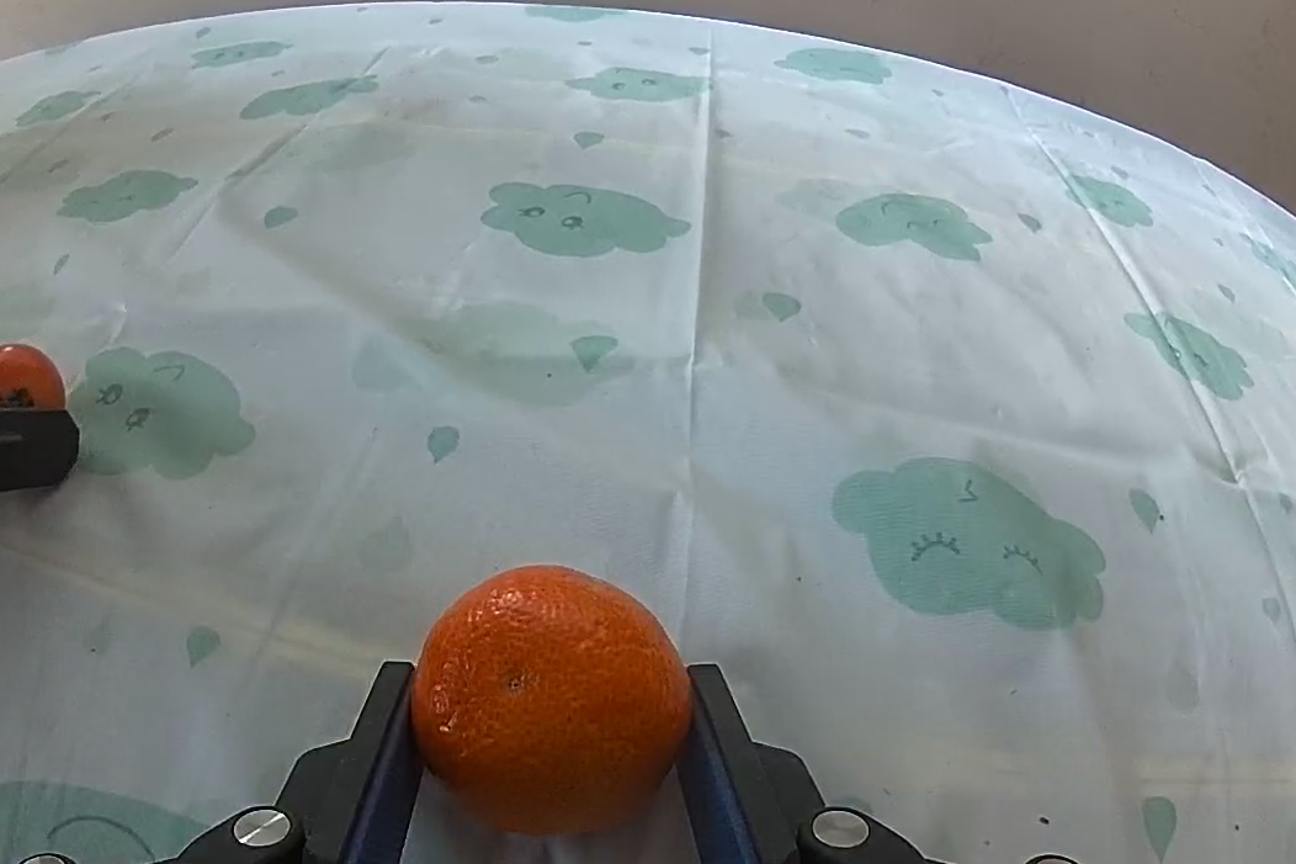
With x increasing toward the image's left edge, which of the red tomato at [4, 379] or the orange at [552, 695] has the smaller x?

the orange

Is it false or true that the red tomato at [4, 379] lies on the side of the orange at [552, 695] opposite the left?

false

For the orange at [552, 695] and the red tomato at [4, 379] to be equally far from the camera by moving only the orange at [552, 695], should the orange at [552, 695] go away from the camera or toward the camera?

away from the camera

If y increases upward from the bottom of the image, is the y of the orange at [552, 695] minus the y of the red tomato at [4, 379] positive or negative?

negative

